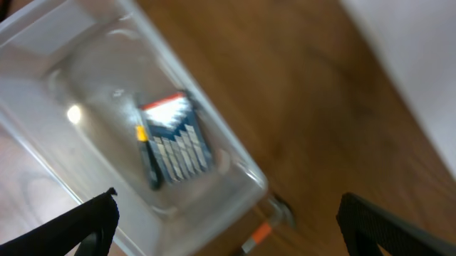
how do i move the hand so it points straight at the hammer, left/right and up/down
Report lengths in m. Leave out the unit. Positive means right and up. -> (0.098, -0.242)
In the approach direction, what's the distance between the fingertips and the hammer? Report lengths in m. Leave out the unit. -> 0.234
